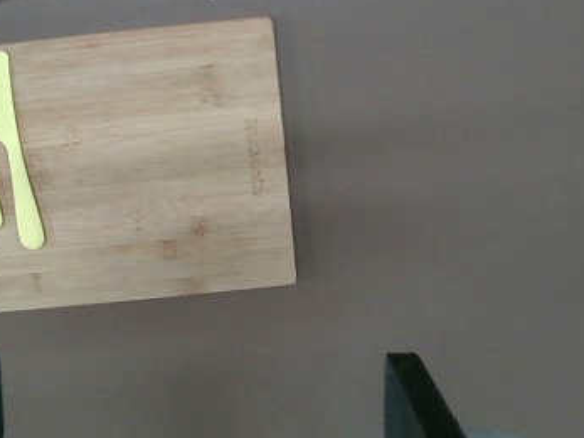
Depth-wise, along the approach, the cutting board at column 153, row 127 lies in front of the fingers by 0.396 metres.
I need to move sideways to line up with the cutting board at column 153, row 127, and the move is 0.060 metres to the left.
